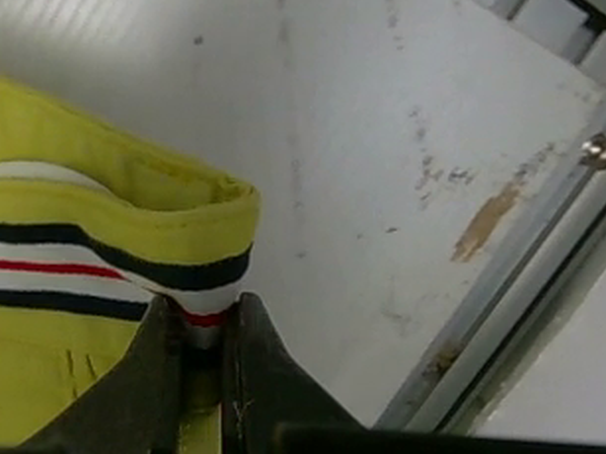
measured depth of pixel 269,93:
0.24 metres
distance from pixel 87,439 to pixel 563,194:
0.24 metres
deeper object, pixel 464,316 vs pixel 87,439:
Pixel 464,316
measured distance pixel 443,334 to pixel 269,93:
0.11 metres
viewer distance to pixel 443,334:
0.29 metres
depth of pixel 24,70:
0.22 metres
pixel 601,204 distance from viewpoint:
0.29 metres
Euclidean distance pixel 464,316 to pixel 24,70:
0.18 metres
